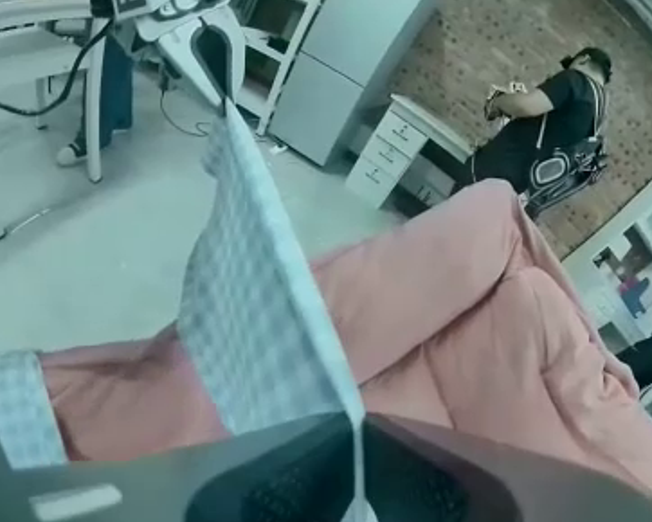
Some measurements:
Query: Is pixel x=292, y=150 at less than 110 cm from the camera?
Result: no
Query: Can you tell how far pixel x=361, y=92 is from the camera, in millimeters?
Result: ~1592 mm
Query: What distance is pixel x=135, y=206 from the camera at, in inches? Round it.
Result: ~44 in
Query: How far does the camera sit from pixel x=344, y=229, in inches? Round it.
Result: ~66 in
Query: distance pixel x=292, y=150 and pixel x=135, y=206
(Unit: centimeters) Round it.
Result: ~125 cm
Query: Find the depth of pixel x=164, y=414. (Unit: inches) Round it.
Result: ~10 in
